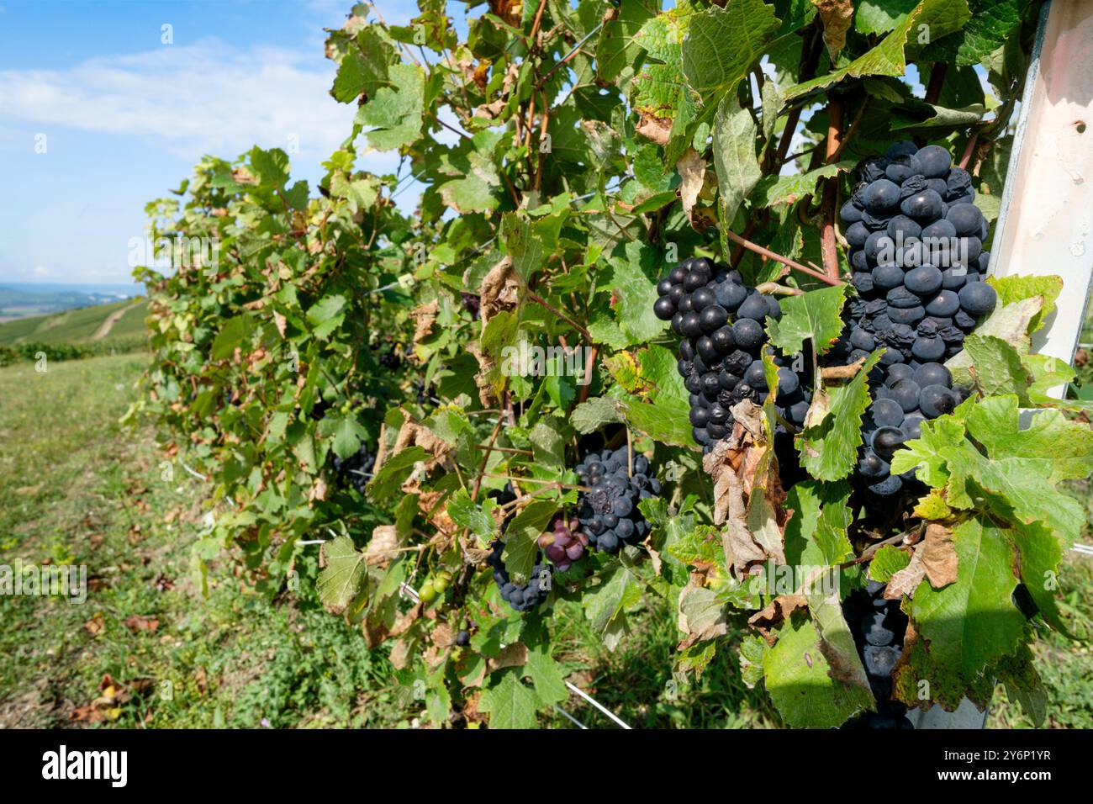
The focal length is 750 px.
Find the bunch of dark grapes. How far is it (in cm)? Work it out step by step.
Location: (910, 293)
Edges: (893, 494), (922, 149)
Size in pixels = sqrt((922 - 893)**2 + (494 - 149)**2) = 346 px
Physical size ~ 17.1 cm
Distance from the camera = focal length * physical size / size in pixels = 750 * 17.1 / 346 = 37.1 cm
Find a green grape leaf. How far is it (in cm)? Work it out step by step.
Location: (973, 602)
Edges: (960, 670), (990, 520)
Size in pixels = sqrt((990 - 960)**2 + (670 - 520)**2) = 153 px
Physical size ~ 7.0 cm
Distance from the camera = focal length * physical size / size in pixels = 750 * 7.0 / 153 = 34.3 cm
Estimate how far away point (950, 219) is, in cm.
36.5
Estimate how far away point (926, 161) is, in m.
0.364
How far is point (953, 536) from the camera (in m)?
0.348
